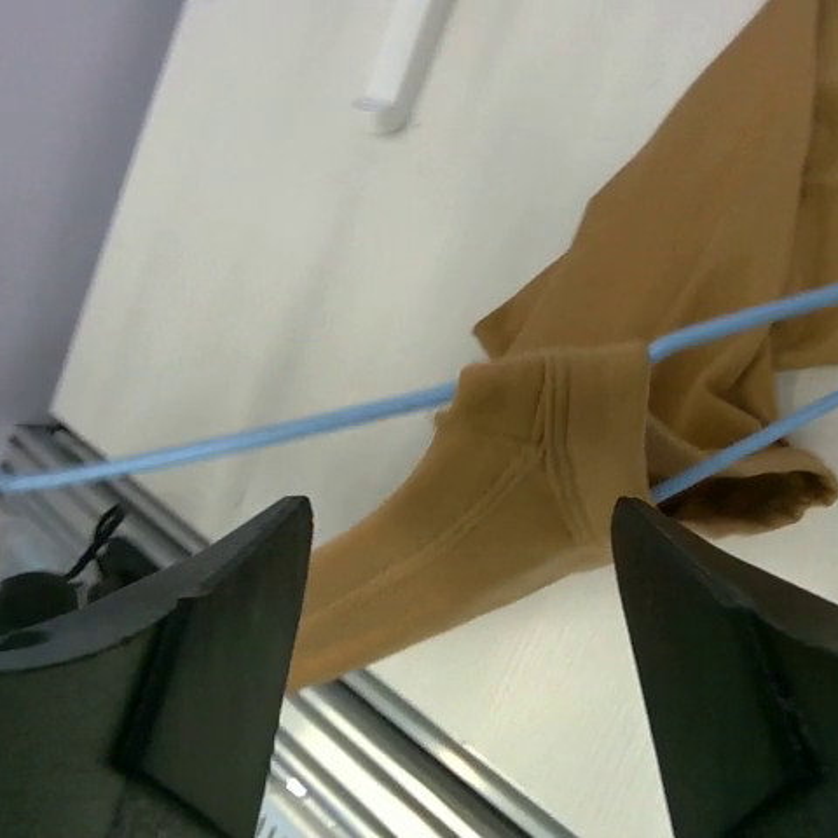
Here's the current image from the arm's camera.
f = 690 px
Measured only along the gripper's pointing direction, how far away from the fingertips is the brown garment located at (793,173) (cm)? roughly 20.8 cm
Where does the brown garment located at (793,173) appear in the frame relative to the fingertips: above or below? above
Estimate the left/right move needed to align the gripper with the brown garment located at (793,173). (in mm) right: 153 mm
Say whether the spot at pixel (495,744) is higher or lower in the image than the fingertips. lower
